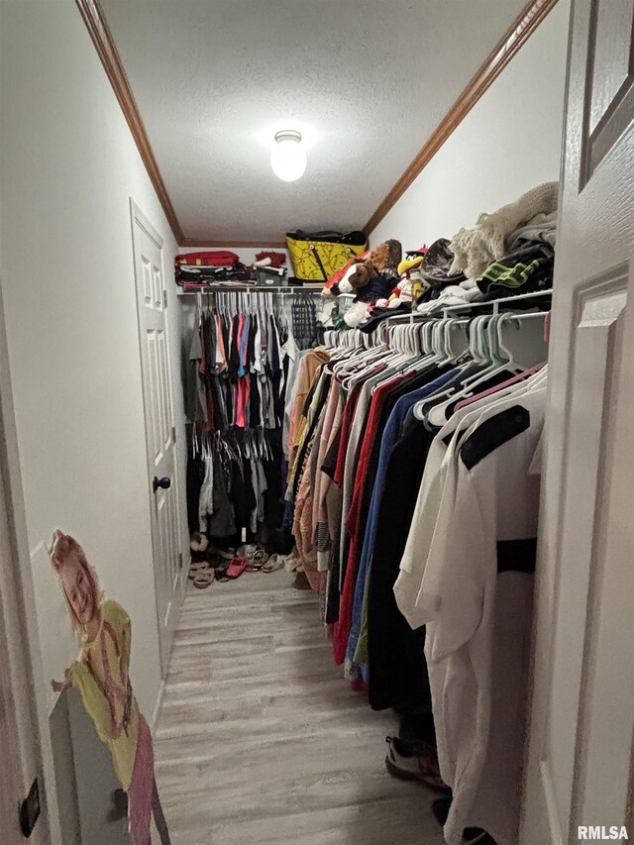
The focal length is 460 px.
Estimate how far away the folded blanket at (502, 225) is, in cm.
114.9
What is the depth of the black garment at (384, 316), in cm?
200.6
